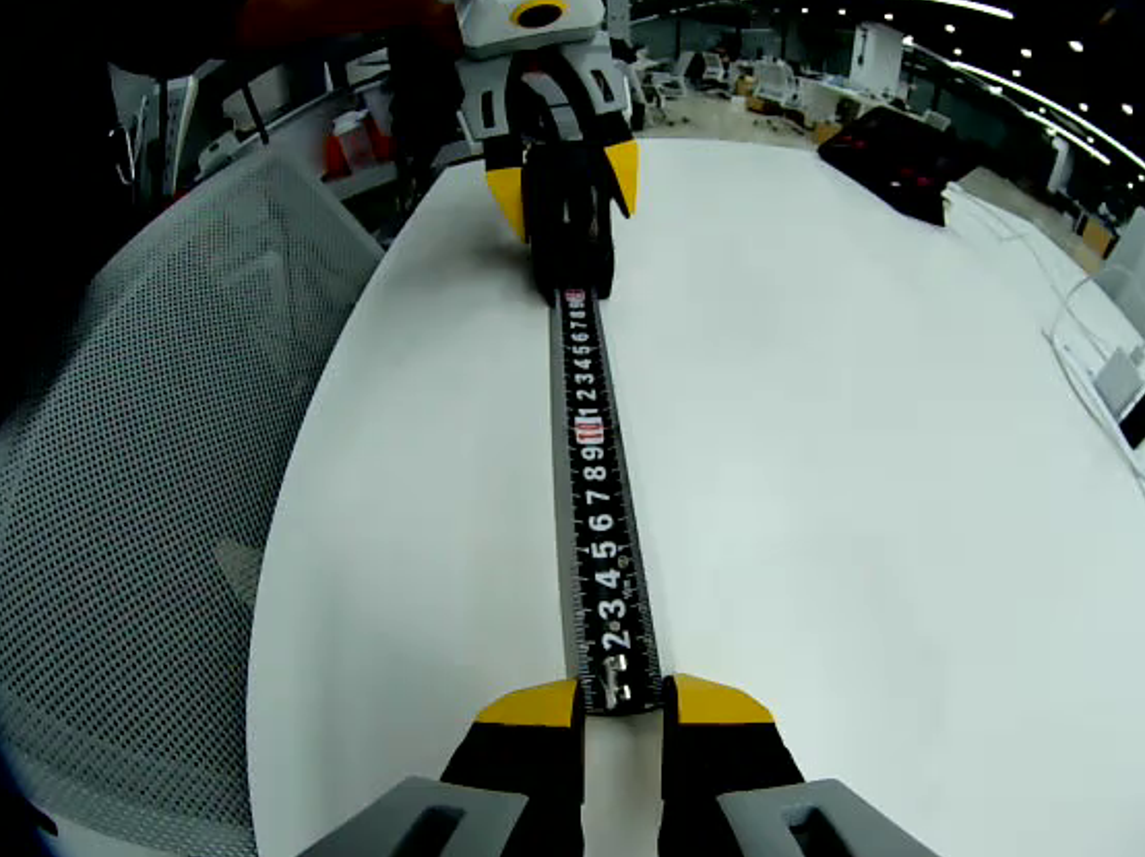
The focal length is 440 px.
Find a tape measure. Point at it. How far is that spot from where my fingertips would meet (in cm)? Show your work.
Where the fingertips would meet: pixel (636, 662), depth: about 12.5 cm
Tape measure: pixel (608, 618), depth: about 12.7 cm
Forward = object depth - fingertip depth = 12.7 - 12.5 = 0.2 cm
Right of the fingertips: about -0.8 cm
Down from the fingertips: about -1.5 cm
Straight-line distance = sqrt(forward^2 + right^2 + down^2) = sqrt(0.2^2 + (-0.8)^2 + (-1.5)^2) = 1.7 cm
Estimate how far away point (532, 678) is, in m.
0.126
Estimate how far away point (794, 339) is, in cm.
21.0
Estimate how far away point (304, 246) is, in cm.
25.6
